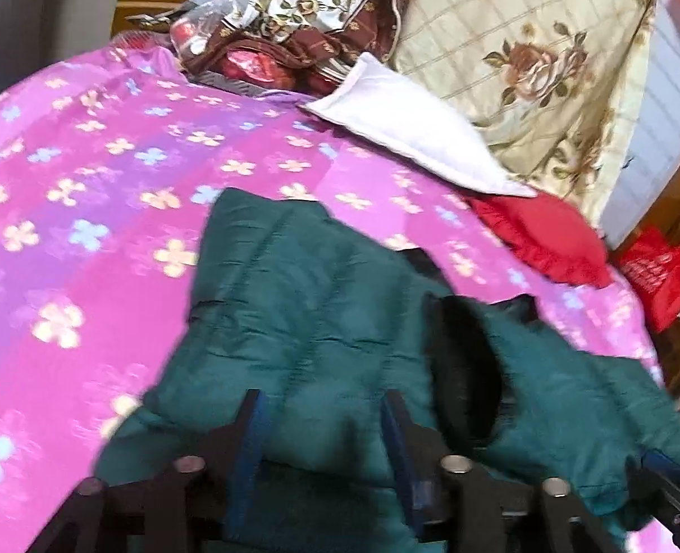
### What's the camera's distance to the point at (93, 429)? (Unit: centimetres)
about 14.3 cm

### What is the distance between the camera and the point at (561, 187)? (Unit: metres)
about 0.772 m

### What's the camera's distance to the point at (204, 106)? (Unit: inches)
about 19.4 in

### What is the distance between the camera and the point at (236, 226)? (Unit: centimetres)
about 21.6 cm

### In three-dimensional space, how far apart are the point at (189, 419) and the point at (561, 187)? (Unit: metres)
about 0.971 m

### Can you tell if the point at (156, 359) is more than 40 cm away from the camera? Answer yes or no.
no

